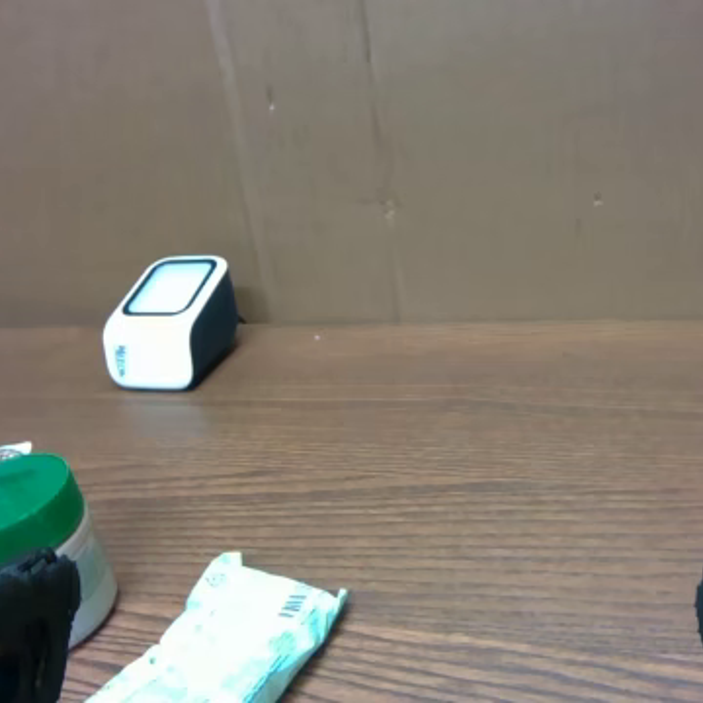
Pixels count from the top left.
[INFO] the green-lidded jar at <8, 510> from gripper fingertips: 27.4 cm
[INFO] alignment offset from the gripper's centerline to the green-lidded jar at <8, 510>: 18.4 cm left, 12.0 cm down
